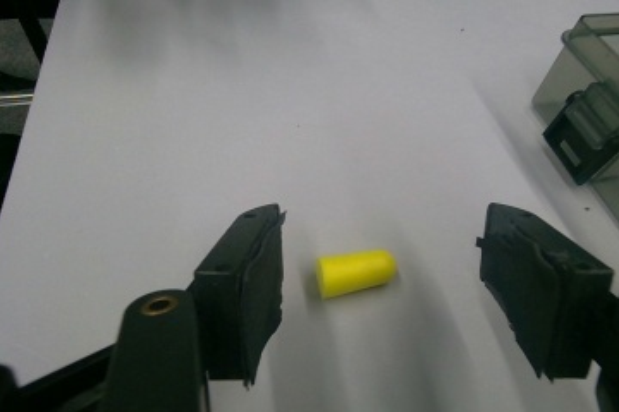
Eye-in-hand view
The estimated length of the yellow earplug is 0.9 in.
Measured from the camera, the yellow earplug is 4.4 in away.
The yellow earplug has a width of 0.4 in.
